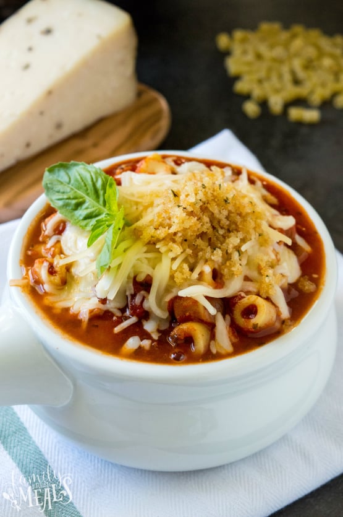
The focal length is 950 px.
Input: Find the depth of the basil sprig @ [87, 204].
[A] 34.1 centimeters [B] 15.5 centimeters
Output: A
